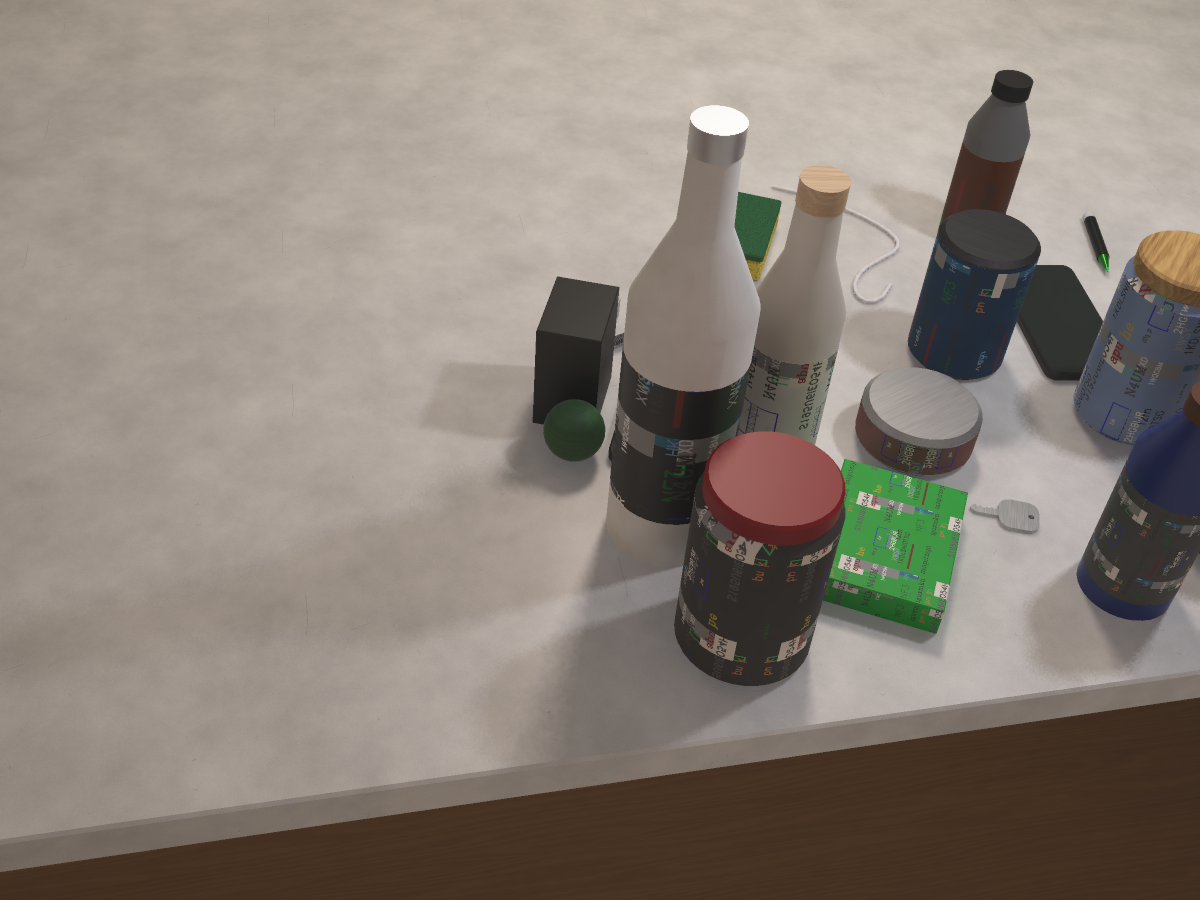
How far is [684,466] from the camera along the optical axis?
803 millimetres

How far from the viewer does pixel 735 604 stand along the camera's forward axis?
747 millimetres

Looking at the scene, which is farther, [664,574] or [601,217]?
[601,217]

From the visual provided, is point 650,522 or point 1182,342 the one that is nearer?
point 650,522

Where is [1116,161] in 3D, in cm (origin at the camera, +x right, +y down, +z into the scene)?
(49.2, -27.5, 127.7)

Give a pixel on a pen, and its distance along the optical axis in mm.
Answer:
(1096, 239), 1160 mm

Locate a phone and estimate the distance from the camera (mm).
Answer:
[1059,322], 1071 mm

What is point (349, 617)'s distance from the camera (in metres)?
0.819

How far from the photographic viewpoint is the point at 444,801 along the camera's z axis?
2.479ft

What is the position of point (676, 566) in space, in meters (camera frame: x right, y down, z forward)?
(0.049, 0.075, 0.866)

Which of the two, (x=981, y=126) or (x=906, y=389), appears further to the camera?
(x=981, y=126)

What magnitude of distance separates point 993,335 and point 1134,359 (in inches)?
4.04

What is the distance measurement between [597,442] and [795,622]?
214mm

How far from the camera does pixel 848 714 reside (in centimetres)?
79.0

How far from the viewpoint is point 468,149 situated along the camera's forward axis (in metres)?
1.219

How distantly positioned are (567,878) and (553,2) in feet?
3.091

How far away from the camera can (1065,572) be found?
0.884 metres

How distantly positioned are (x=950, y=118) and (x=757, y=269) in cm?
36.1

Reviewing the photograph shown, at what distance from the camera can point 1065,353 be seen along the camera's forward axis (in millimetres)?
1042
